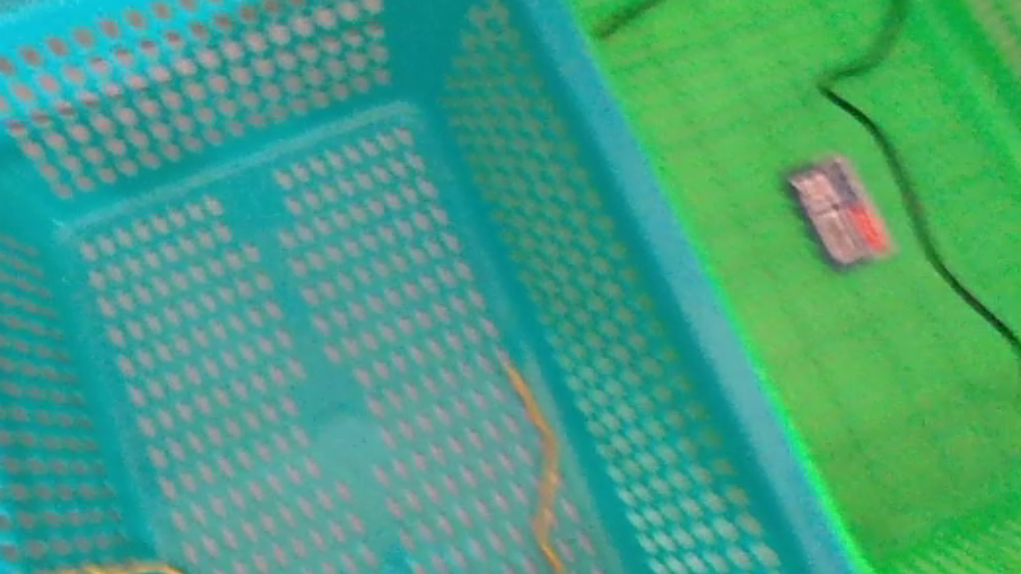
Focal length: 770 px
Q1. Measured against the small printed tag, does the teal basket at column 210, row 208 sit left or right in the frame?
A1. Left.

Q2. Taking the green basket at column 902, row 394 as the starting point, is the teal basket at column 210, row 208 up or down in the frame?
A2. Up.

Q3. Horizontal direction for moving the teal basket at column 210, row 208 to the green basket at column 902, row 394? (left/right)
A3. Right.

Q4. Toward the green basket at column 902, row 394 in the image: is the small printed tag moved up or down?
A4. Down.

